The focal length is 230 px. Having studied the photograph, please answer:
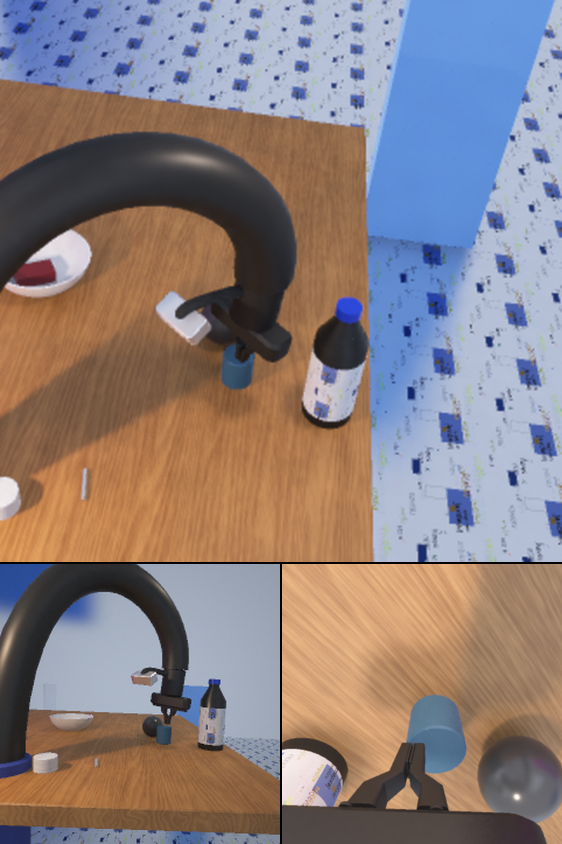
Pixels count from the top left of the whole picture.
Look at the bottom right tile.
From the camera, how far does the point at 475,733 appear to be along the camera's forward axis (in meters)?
0.195

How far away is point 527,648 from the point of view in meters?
0.158

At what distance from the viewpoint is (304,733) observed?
0.200 meters

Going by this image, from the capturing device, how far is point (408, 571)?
140mm

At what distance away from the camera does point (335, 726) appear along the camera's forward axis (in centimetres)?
19.6

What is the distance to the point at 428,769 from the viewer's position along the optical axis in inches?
6.07

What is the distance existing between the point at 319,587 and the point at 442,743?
0.124 meters

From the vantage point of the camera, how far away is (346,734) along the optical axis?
19.9 centimetres

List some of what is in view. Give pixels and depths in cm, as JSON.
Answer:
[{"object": "cylinder", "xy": [438, 733], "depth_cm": 14.0}, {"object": "ball", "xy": [522, 778], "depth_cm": 14.3}]

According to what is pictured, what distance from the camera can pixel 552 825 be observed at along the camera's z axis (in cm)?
25.3

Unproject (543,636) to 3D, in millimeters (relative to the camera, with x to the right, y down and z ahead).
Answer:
(88, -48, 153)

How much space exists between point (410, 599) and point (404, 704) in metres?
0.077

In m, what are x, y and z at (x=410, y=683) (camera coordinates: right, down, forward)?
(-0.008, -0.016, 0.175)
